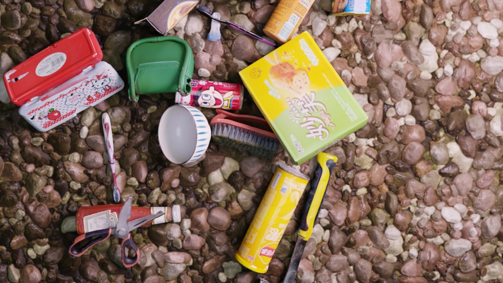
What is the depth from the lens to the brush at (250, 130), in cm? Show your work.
Opposite edges: (210, 121), (280, 144)
Real span across the view: about 14.9 cm
Span in the image = sqrt((280 - 210)^2 + (144 - 121)^2) = 74 px
Focal length: about 490 px
Distance = focal length * real span / span in the image = 490 * 14.9 / 74 = 98.7 cm
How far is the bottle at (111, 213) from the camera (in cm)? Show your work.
Opposite edges: (75, 221), (181, 209)
Real span across the view: about 21.4 cm
Span in the image = sqrt((181 - 75)^2 + (221 - 209)^2) = 107 px
Distance = focal length * real span / span in the image = 490 * 21.4 / 107 = 98.0 cm
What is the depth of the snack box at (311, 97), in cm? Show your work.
Opposite edges: (273, 51), (333, 144)
Real span across the view: about 21.3 cm
Span in the image = sqrt((333 - 273)^2 + (144 - 51)^2) = 111 px
Distance = focal length * real span / span in the image = 490 * 21.3 / 111 = 94.0 cm
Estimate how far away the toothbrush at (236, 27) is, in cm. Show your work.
Opposite edges: (197, 5), (276, 47)
Real span across the view: about 17.9 cm
Span in the image = sqrt((276 - 197)^2 + (47 - 5)^2) = 89 px
Distance = focal length * real span / span in the image = 490 * 17.9 / 89 = 98.6 cm
